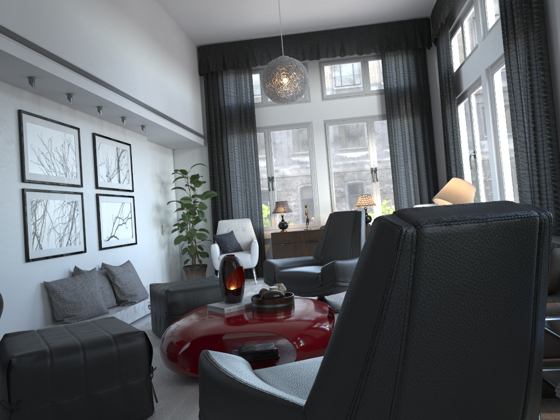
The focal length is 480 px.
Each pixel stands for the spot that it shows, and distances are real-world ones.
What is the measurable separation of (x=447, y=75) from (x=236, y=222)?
3225 millimetres

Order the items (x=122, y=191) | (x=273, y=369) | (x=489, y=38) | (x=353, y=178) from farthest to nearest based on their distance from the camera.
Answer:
1. (x=353, y=178)
2. (x=122, y=191)
3. (x=489, y=38)
4. (x=273, y=369)

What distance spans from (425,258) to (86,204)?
397 cm

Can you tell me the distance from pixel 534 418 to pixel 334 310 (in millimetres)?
2873

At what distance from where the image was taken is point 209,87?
6836 mm

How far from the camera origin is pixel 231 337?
10.6ft

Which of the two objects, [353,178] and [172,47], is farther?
[353,178]

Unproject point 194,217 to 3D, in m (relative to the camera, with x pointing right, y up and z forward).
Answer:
(-1.12, -0.35, 6.33)

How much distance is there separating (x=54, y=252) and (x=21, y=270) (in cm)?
40

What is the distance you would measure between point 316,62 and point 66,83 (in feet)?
13.1

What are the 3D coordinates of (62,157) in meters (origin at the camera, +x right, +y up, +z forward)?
(-1.77, 0.27, 3.94)

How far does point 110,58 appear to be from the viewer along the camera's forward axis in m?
4.12

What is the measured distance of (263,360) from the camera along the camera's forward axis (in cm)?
274

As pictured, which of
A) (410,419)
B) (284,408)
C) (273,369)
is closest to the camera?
(410,419)

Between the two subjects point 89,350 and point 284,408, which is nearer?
point 284,408

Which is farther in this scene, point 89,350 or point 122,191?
point 122,191

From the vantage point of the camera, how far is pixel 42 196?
3642 millimetres

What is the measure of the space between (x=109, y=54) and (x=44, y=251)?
5.62 ft

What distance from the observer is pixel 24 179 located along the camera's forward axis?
3440 mm

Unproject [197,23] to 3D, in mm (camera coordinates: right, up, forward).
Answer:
(-1032, 2099, 6078)

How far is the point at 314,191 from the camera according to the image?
6.67 m

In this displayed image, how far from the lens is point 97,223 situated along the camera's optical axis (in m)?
4.44

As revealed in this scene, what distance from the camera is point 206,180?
6.87 meters
